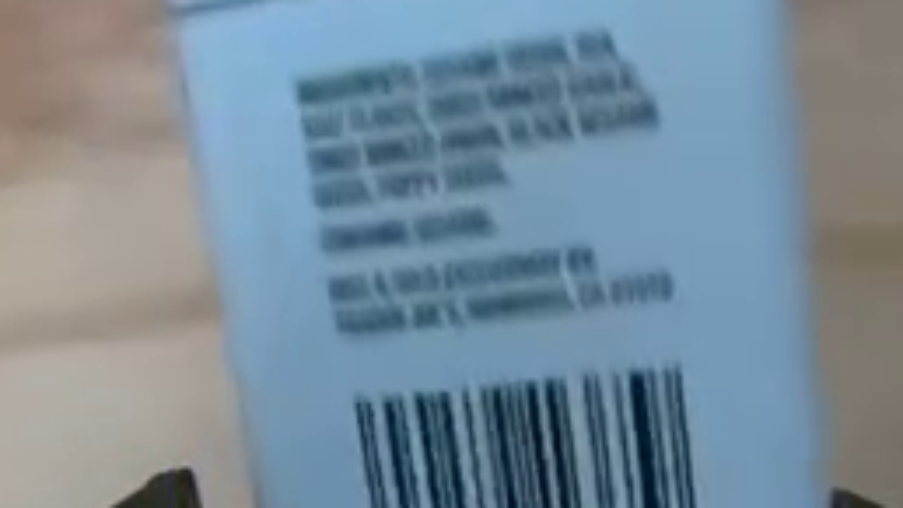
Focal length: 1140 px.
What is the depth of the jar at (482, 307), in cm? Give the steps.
Real span ≈ 3.9 cm
Endpoints: (230, 331), (805, 278)
Apparent span = √((805 - 230)² + (331 - 278)²) = 577 px
Distance from the camera = focal length · real span / apparent span = 1140 · 3.9 / 577 = 7.7 cm
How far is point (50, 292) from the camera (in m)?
0.129
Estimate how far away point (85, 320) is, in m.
0.128
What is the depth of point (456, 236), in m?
0.075
